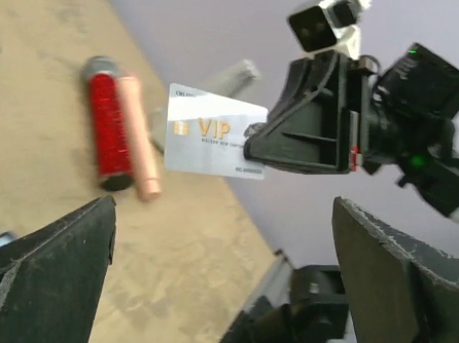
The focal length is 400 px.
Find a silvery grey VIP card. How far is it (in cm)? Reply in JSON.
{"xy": [209, 126], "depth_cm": 26.6}
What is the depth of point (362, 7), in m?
0.354
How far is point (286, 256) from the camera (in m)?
0.821
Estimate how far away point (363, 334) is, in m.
0.110
